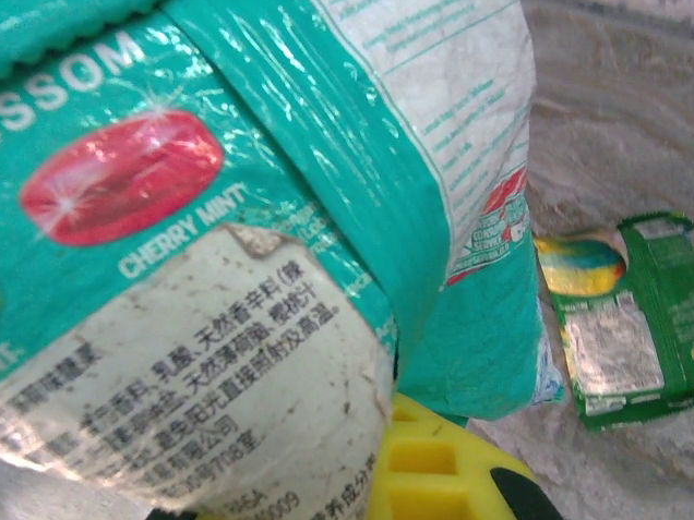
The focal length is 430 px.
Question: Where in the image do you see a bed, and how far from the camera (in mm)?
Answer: Not in this picture

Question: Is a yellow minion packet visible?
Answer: No

